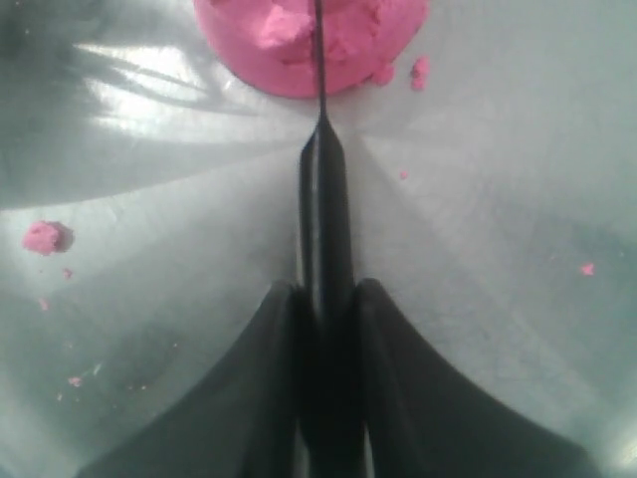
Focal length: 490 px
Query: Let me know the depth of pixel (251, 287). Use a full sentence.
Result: Measured from the camera, pixel (251, 287) is 139 mm away.
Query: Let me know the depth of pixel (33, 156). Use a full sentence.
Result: Measured from the camera, pixel (33, 156) is 142 mm away.
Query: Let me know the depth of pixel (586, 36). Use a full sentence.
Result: Measured from the camera, pixel (586, 36) is 144 mm away.
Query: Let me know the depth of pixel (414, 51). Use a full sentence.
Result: Measured from the camera, pixel (414, 51) is 146 mm away.
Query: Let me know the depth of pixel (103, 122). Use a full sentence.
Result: Measured from the camera, pixel (103, 122) is 144 mm away.
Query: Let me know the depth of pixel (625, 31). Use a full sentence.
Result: Measured from the camera, pixel (625, 31) is 144 mm away.
